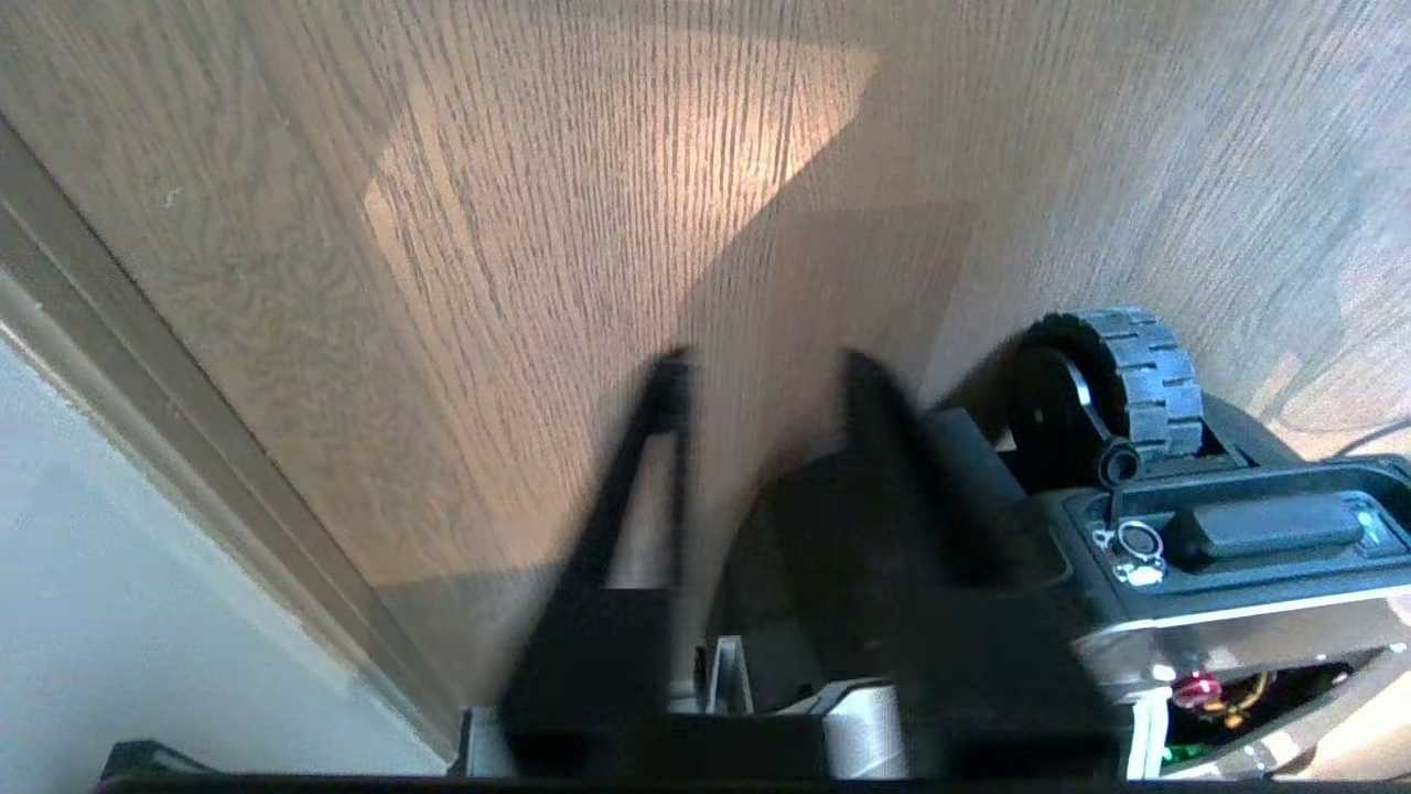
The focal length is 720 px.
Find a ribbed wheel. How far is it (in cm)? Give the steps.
Location: (1124, 351)
Endpoints: (1070, 313), (1201, 437)
Size in pixels = √((1201 − 1070)² + (437 − 313)²) = 180 px
Actual size ≈ 11.1 cm
Depth = focal length × actual size / size in pixels = 720 × 11.1 / 180 = 44.4 cm
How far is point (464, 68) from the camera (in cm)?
34.4
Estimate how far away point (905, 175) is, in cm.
42.8
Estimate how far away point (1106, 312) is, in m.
0.49
